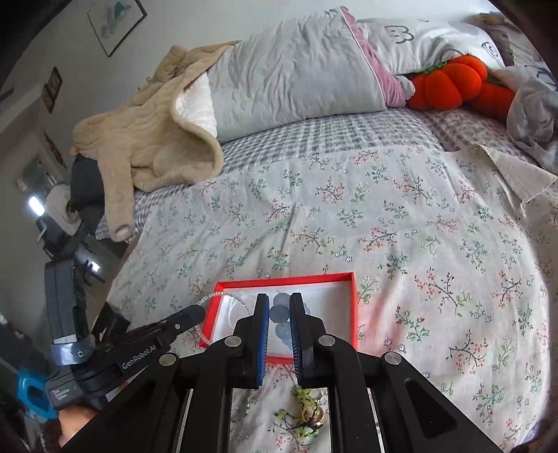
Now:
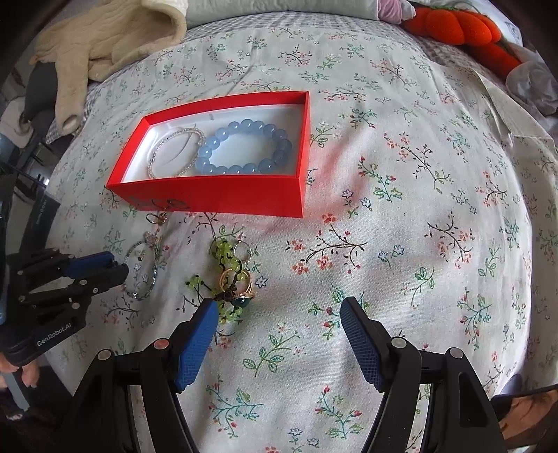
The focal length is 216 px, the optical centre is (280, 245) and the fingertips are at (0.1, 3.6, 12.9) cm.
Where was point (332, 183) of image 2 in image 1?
[377, 335]
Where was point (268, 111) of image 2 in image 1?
[323, 288]
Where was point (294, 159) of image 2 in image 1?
[348, 328]
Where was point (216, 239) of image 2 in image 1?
[296, 385]
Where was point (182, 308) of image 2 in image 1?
[273, 430]
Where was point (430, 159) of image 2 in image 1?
[452, 286]
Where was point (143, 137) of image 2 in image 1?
[220, 301]
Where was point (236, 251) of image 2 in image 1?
[312, 393]
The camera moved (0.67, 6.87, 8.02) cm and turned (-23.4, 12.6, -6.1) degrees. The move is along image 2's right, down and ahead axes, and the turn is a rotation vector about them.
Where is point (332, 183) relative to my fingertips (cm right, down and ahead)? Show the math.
In image 1: (377, 335)
Lens distortion: too large to triangulate
Depth by eye ≈ 17.7 cm
Right of the camera ≈ 4.5 cm
Down from the camera ≈ -5.3 cm
From the fingertips = (right, down, depth) − fingertips = (4.5, -5.3, 17.7) − (0.1, 3.6, 12.9) = (4.4, -8.9, 4.8) cm
If I closed now, would that point be between the fingertips? no
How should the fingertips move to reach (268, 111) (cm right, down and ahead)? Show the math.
In image 1: (323, 288)
Lens distortion: too large to triangulate
Depth by eye ≈ 15.6 cm
Right of the camera ≈ -1.0 cm
Down from the camera ≈ -11.3 cm
From the fingertips = (right, down, depth) − fingertips = (-1.0, -11.3, 15.6) − (0.1, 3.6, 12.9) = (-1.1, -14.9, 2.7) cm
If I closed now, would that point be between the fingertips? no
